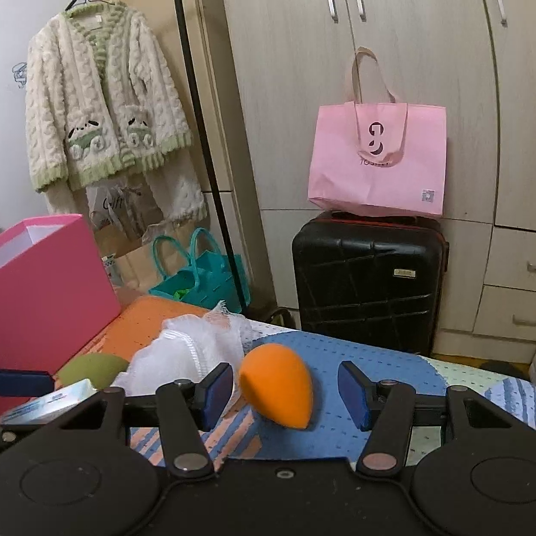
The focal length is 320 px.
[INFO] lens-to-orange sponge distance: 16.7 centimeters
[INFO] width of the orange sponge in scene: 4.5 centimeters
